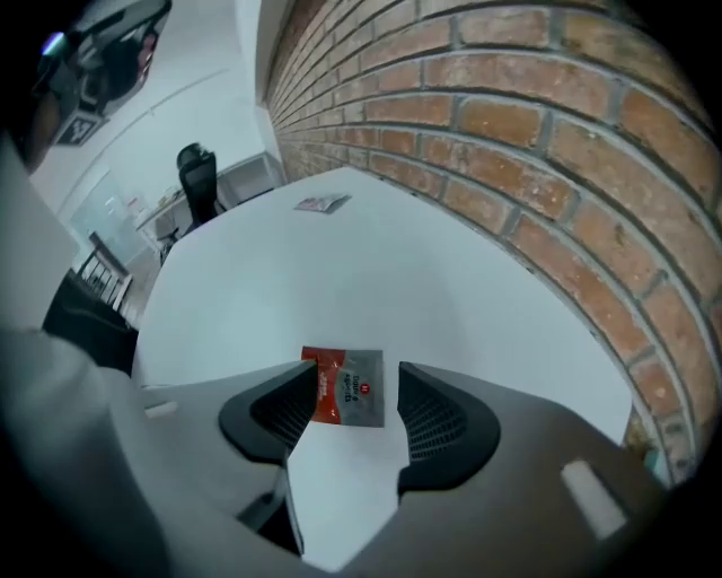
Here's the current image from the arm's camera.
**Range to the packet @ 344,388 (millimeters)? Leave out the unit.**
121

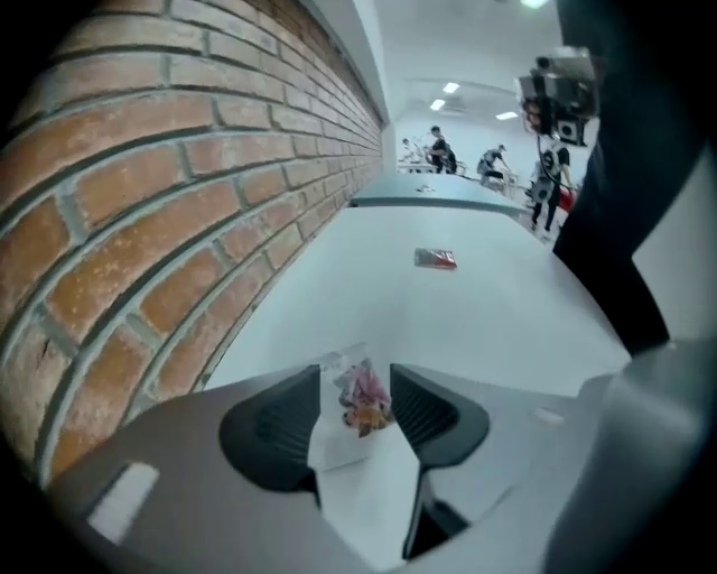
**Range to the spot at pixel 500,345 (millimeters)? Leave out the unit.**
142

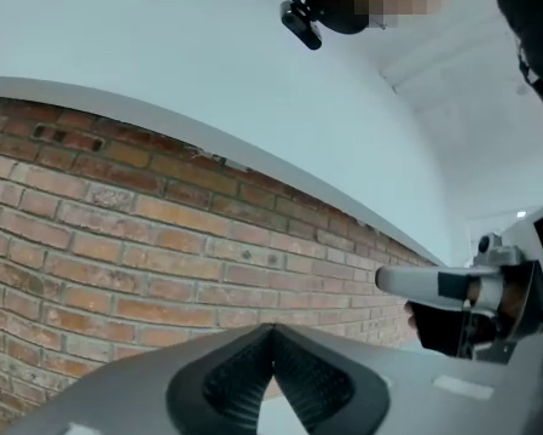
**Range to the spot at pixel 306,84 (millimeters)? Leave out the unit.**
520

